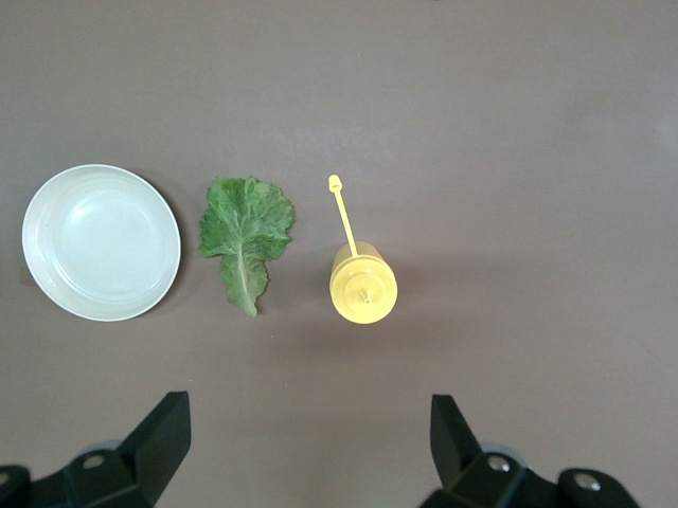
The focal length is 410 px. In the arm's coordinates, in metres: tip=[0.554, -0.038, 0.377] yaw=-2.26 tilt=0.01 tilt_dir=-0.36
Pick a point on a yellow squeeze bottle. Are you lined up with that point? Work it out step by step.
Yellow squeeze bottle: at (363, 288)
Going straight down, the gripper lands at: (328, 296)
Gap right in the picture ~ 0.032 m
Gap up in the picture ~ 0.010 m
Picture right, in the arm's axes = (cos(yaw), sin(yaw)) = (cos(-2.26), sin(-2.26)) = (-0.636, -0.772)
Picture up, in the arm's axes = (-sin(yaw), cos(yaw)) = (0.772, -0.636)
Move = gap right * picture right + gap up * picture up = 0.032 * (-0.636, -0.772) + 0.010 * (0.772, -0.636) = (-0.013, -0.031) m
New position = tip + move = (0.554, -0.038) + (-0.013, -0.031) = (0.541, -0.069) m
Distance to move = sqrt((-0.013)**2 + (-0.031)**2) = 0.034 m
Lined up (within 0.02 m)? 0.034 >= 0.02, so no
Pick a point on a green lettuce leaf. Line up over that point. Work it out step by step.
Green lettuce leaf: at (248, 217)
Going straight down, the gripper lands at: (328, 296)
Gap right in the picture ~ -0.104 m
Gap up in the picture ~ 0.073 m
Picture right, in the arm's axes = (cos(yaw), sin(yaw)) = (cos(-2.26), sin(-2.26)) = (-0.636, -0.772)
Picture up, in the arm's axes = (-sin(yaw), cos(yaw)) = (0.772, -0.636)
Move = gap right * picture right + gap up * picture up = -0.104 * (-0.636, -0.772) + 0.073 * (0.772, -0.636) = (0.122, 0.034) m
New position = tip + move = (0.554, -0.038) + (0.122, 0.034) = (0.676, -0.004) m
Distance to move = sqrt(0.122**2 + 0.034**2) = 0.127 m
Lined up before the move (within 0.02 m)? 0.127 >= 0.02, so no
